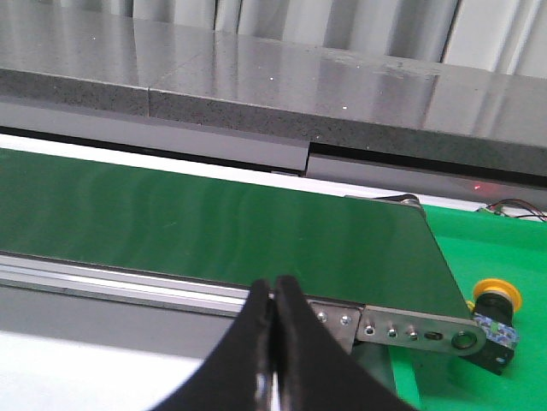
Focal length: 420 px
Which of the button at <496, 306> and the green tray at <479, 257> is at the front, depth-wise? It's the button.
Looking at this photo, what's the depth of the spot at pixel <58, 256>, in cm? I'd say 28.1 cm.
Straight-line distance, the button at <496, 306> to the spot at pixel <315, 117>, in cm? That's roughly 30.7 cm.
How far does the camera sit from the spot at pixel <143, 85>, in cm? I'd say 56.6 cm.
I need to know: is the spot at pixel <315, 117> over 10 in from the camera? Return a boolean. true
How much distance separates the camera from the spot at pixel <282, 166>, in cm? The spot at pixel <282, 166> sits about 60.4 cm away.
